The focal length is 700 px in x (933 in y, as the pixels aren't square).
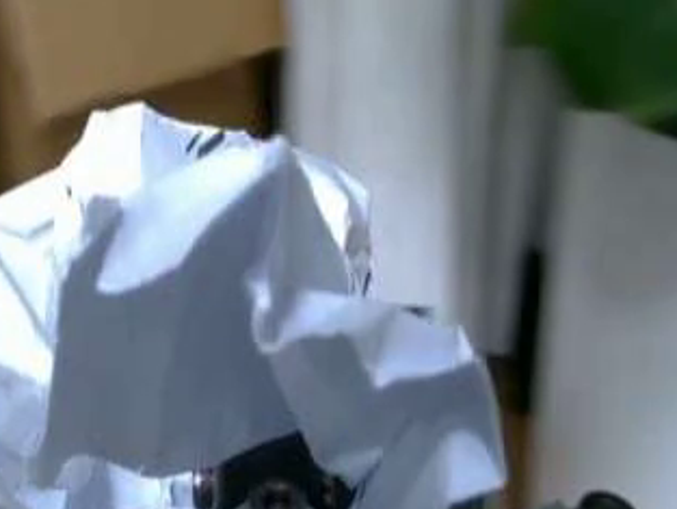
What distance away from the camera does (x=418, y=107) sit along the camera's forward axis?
2.617ft

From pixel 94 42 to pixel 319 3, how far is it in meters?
0.254

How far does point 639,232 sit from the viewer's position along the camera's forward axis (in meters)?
0.596

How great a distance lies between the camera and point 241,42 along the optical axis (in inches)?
32.52

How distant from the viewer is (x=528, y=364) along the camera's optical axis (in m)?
1.069

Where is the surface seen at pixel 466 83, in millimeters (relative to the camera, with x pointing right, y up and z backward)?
(135, 140, -807)

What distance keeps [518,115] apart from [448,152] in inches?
8.18

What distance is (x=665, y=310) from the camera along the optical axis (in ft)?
1.934

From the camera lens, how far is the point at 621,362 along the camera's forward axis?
2.075 feet

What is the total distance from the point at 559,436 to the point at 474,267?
10.16 inches

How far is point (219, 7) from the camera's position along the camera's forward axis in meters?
0.808

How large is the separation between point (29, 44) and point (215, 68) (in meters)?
0.218

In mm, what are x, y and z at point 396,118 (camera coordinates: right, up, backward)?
(61, 113, -806)

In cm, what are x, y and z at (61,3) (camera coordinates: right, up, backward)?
(-28.0, 19.1, -68.5)

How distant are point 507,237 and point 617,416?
16.78 inches

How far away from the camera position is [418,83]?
79.1 cm

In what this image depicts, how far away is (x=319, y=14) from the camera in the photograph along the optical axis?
80.9 centimetres

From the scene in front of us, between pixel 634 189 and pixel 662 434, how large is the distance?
155 millimetres
